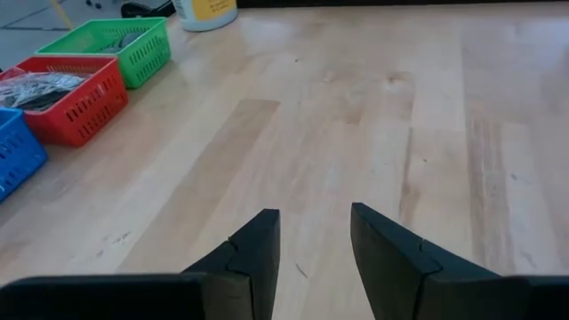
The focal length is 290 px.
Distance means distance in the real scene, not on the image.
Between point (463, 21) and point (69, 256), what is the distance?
54.2cm

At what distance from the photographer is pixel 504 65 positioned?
32.3 cm

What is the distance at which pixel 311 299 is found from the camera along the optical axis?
18.2 centimetres

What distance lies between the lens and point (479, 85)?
0.304 meters

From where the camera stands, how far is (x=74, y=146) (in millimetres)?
321

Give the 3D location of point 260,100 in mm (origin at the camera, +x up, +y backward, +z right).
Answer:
(76, -341, -31)

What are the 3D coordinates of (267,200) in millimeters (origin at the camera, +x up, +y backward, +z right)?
(-30, -240, -16)

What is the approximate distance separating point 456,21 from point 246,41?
31.4cm

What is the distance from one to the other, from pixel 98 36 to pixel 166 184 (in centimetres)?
34.0

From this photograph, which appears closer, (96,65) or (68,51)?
(96,65)

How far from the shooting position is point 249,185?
254mm

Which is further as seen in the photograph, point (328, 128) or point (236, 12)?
point (236, 12)

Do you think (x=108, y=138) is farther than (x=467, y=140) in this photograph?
Yes

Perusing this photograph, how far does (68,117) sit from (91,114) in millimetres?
29

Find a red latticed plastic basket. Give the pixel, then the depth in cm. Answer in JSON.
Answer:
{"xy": [76, 110], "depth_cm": 30.4}

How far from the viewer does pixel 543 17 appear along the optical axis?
385mm

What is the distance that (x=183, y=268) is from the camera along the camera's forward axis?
20.9 cm

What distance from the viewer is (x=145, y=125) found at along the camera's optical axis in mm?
340
